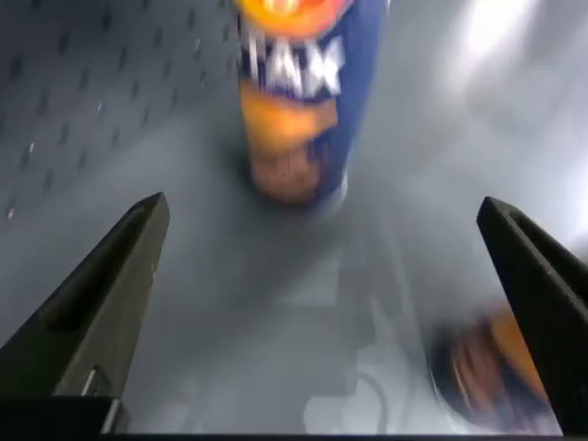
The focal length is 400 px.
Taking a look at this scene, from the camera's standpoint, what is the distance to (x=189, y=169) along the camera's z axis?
0.266 metres

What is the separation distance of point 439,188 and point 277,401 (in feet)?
0.534

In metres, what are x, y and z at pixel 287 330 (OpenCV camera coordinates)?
(-0.003, 0.060, 0.216)

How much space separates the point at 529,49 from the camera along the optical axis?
1.064ft

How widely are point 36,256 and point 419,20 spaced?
33.9 centimetres

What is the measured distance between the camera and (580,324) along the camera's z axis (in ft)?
0.267

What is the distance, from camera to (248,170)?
10.45 inches

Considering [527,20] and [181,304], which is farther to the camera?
[527,20]

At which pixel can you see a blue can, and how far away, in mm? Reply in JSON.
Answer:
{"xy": [294, 98], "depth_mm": 169}

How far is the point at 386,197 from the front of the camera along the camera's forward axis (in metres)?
0.255

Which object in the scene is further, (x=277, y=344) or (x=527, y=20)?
(x=527, y=20)

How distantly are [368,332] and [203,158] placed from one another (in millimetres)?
154

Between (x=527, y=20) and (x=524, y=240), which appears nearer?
(x=524, y=240)

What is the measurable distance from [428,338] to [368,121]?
15.3cm

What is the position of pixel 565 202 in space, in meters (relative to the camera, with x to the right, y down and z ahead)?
(0.174, -0.011, 0.253)

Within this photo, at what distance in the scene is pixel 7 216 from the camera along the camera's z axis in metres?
0.250

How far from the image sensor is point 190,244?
240mm

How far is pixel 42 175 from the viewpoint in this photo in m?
0.251
